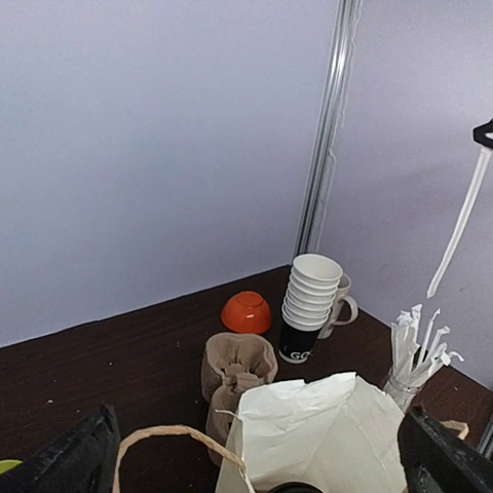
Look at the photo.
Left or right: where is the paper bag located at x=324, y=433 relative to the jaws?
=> right
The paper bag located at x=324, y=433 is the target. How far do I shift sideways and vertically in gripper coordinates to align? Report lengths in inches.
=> right by 2.6; down by 8.1
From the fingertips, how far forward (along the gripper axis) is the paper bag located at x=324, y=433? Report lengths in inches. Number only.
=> 5.8
